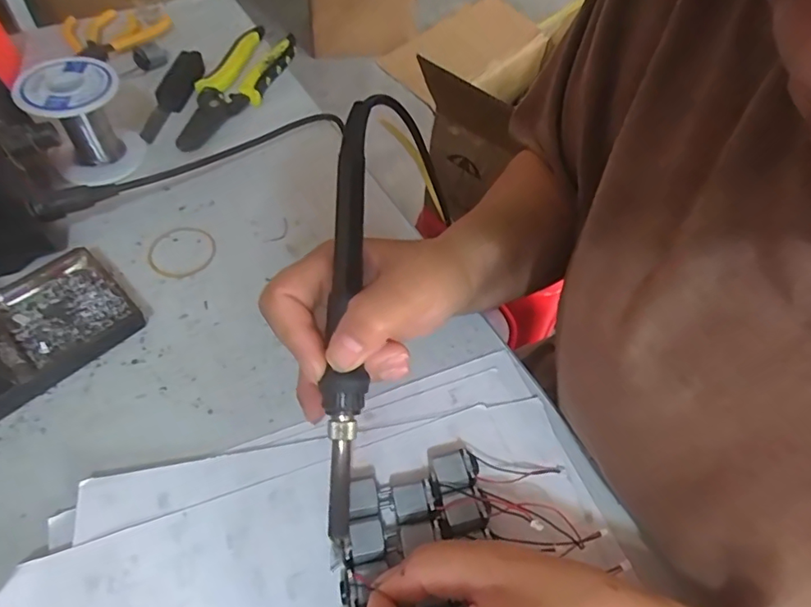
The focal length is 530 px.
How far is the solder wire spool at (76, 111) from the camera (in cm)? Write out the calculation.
Edge pixels: (45, 61), (122, 179)
Real size ≈ 10.2 cm
Size in the image = √((122 - 45)² + (179 - 61)²) = 141 px
Depth = focal length · real size / size in the image = 530 · 10.2 / 141 = 38.3 cm
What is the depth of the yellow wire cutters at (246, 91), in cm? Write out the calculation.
Edge pixels: (176, 140), (294, 54)
Real size ≈ 12.5 cm
Size in the image = √((294 - 176)² + (140 - 54)²) = 146 px
Depth = focal length · real size / size in the image = 530 · 12.5 / 146 = 45.4 cm
